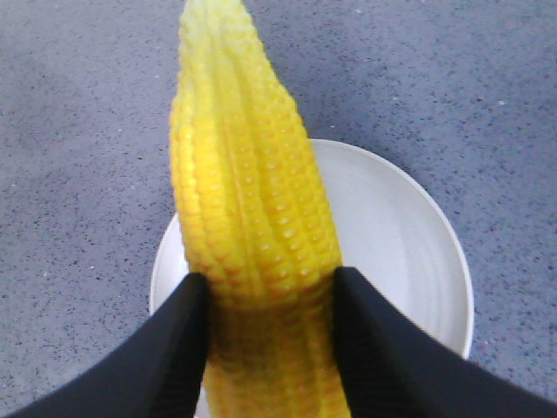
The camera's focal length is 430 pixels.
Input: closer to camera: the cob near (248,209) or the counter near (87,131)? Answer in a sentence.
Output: Comparing the cob near (248,209) and the counter near (87,131), the smaller distance from the camera belongs to the cob.
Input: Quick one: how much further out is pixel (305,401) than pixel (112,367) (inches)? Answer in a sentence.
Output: Relative to the camera, pixel (305,401) is deeper than pixel (112,367) by 1.5 inches.
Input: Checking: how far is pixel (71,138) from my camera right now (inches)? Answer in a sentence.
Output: The z-distance from the camera to pixel (71,138) is 14.2 inches.
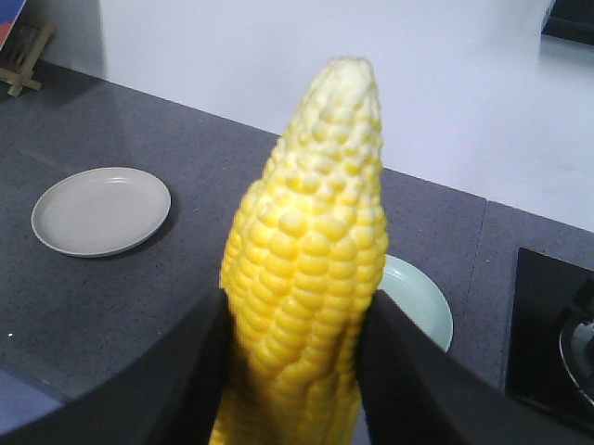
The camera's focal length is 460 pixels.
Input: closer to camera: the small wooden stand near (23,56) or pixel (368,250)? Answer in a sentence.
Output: Comparing the small wooden stand near (23,56) and pixel (368,250), the smaller distance from the camera belongs to pixel (368,250).
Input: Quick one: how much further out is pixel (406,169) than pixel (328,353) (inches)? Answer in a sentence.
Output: Relative to the camera, pixel (406,169) is deeper than pixel (328,353) by 29.6 inches.
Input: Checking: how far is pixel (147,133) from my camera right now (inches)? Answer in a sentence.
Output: The z-distance from the camera to pixel (147,133) is 35.7 inches.
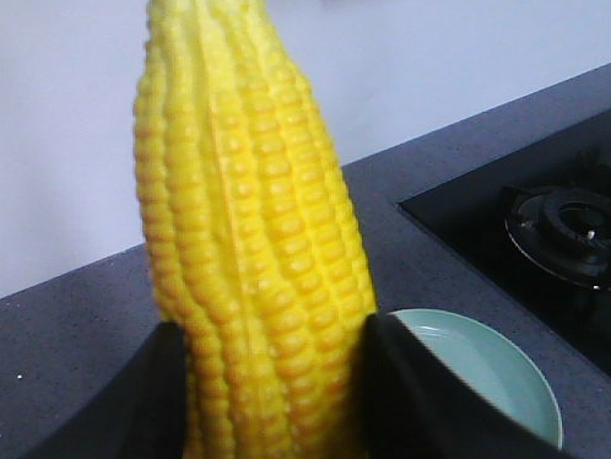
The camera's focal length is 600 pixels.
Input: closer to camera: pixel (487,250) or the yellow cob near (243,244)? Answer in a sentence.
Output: Comparing pixel (487,250) and the yellow cob near (243,244), the smaller distance from the camera belongs to the yellow cob near (243,244).
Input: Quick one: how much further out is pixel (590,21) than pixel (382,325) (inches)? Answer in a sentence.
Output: Relative to the camera, pixel (590,21) is deeper than pixel (382,325) by 33.3 inches.
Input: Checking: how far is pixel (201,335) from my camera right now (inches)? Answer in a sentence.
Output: The z-distance from the camera to pixel (201,335) is 4.3 inches.
